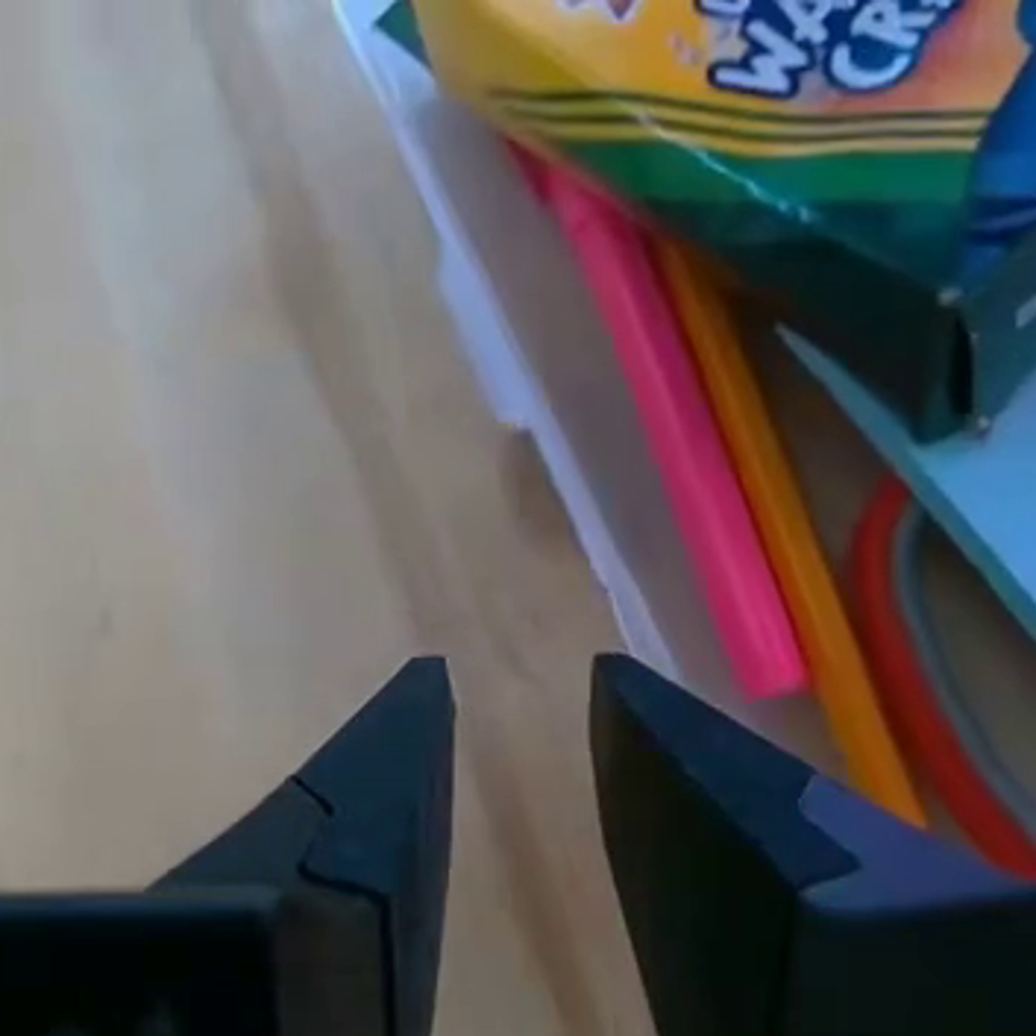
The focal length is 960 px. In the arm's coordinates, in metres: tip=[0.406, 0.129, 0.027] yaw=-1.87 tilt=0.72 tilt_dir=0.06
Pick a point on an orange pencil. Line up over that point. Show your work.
Orange pencil: pixel (840, 673)
Where the gripper would land: (580, 723)
Gap right in the image ≈ 0.034 m
Gap up in the image ≈ 0.004 m
Image right, in the arm's axes = (cos(yaw), sin(yaw)) = (cos(-1.87), sin(-1.87)) = (-0.295, -0.956)
Image up, in the arm's axes = (-sin(yaw), cos(yaw)) = (0.956, -0.295)
Move = gap right × image right + gap up × image up = 0.034 × (-0.295, -0.956) + 0.004 × (0.956, -0.295) = (-0.006, -0.034) m
New position = tip + move = (0.406, 0.129) + (-0.006, -0.034) = (0.400, 0.095) m
Length of the move = √((-0.006)² + (-0.034)²) = 0.035 m
Lined up before the move (within 0.02 m)? 0.035 ≥ 0.02, so no
